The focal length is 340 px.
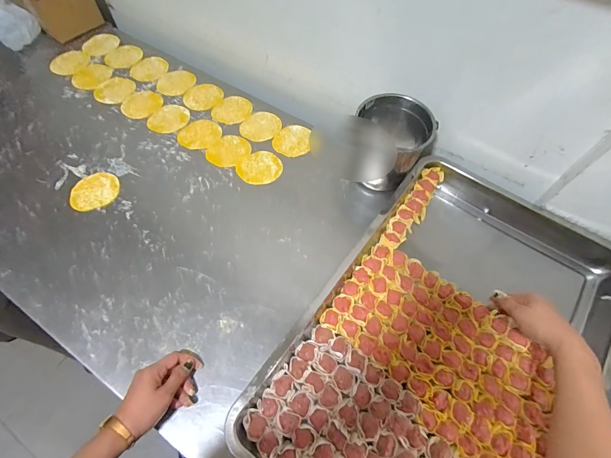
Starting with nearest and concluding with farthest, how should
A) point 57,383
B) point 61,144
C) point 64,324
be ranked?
1. point 64,324
2. point 61,144
3. point 57,383

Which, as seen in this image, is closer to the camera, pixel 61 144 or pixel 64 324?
pixel 64 324

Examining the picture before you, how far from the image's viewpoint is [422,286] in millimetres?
534

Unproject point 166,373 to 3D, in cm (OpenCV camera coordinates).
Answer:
(-19.0, 19.8, 46.3)

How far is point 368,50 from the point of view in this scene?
64.0 cm

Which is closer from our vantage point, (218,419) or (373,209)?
(218,419)

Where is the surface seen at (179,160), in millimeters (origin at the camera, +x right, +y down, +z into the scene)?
(-255, -139, 683)

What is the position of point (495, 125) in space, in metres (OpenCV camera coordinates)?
(0.317, -0.172, 0.565)

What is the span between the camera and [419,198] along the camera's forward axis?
2.020 feet

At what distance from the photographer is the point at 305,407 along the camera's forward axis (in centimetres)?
45.1

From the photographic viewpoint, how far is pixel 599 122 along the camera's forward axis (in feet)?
1.553

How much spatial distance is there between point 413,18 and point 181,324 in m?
0.632

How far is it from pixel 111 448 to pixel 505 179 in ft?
2.359

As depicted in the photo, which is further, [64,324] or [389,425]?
[64,324]

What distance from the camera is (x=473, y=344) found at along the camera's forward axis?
1.609 ft

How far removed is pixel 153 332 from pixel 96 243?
197mm

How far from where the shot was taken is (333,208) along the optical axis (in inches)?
25.17

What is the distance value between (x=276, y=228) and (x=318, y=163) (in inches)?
6.63

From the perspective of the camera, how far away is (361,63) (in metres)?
0.657

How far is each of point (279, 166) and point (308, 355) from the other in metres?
0.369

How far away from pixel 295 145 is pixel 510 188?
42.0 centimetres

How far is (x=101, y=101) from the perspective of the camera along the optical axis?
74.2cm

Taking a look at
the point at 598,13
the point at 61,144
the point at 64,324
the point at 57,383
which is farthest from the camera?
the point at 57,383
